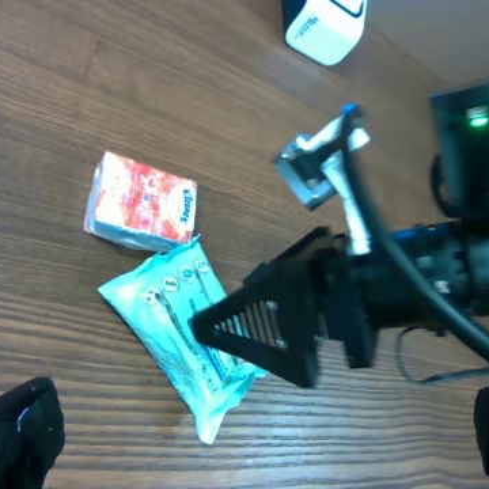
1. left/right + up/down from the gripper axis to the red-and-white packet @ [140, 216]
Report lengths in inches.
Go 3.6 inches left and 1.7 inches down.
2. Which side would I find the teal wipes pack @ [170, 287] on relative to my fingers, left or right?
I'm going with left.
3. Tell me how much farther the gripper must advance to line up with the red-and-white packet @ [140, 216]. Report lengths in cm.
Around 20.8 centimetres to go.
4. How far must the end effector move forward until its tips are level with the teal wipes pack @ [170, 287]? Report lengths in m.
0.182 metres in the pointing direction.
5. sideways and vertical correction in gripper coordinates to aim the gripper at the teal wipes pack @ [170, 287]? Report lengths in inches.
Move 2.8 inches left and 3.3 inches down.
